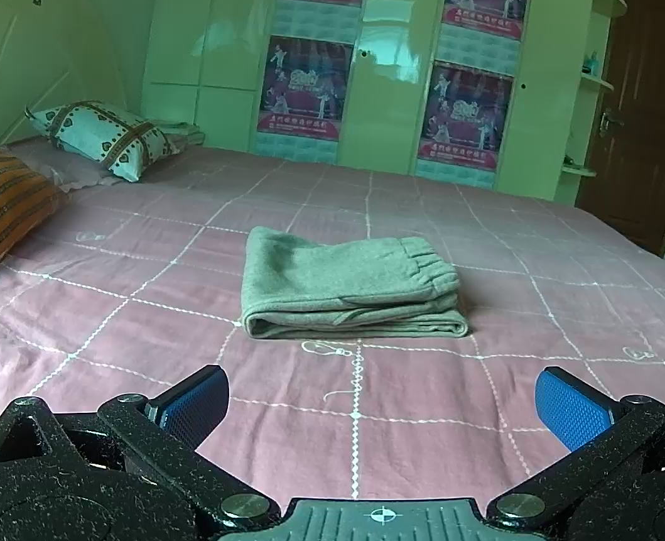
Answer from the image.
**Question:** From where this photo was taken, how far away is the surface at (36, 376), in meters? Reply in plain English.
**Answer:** Looking through the camera, the surface at (36, 376) is about 0.391 meters away.

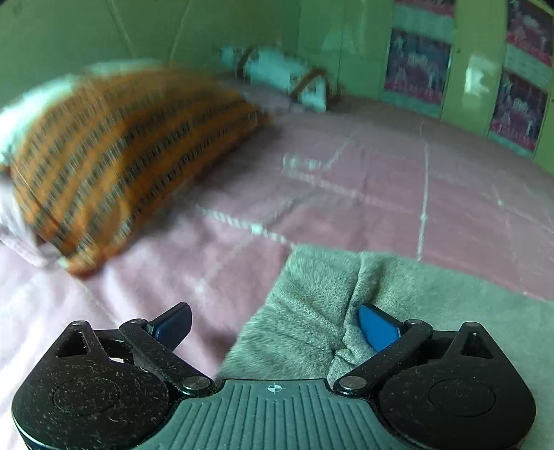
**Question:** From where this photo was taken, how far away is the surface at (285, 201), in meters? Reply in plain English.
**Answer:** Looking through the camera, the surface at (285, 201) is about 0.301 meters away.

